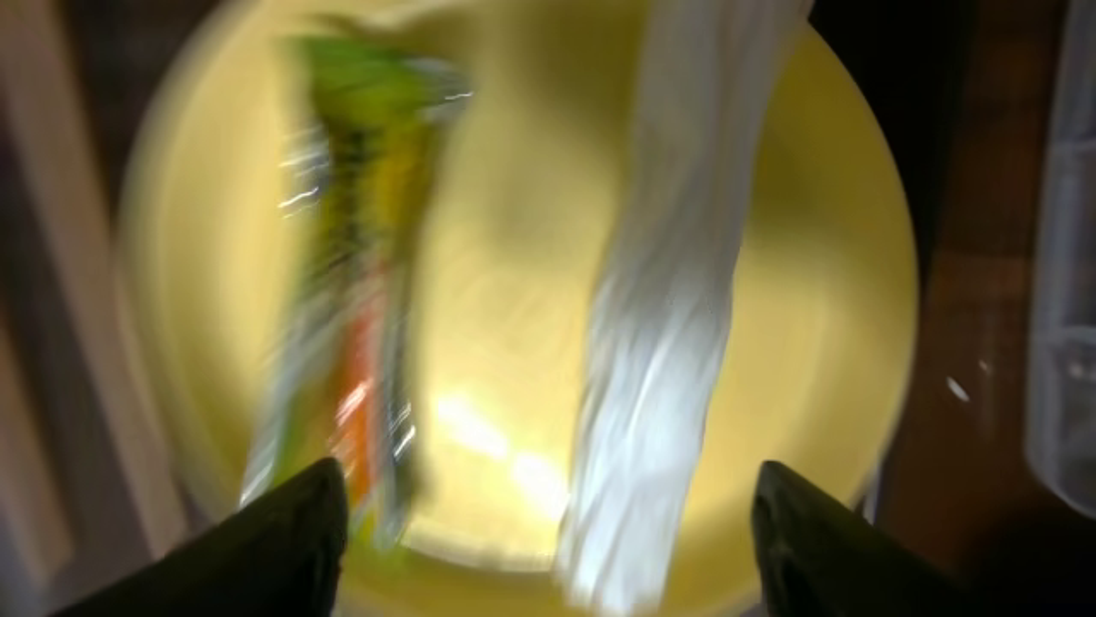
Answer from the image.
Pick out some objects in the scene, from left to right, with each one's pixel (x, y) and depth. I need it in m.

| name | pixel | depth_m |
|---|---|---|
| colorful plastic wrapper | [338, 386] | 0.147 |
| yellow plate | [814, 377] | 0.144 |
| clear plastic container | [1060, 422] | 0.145 |

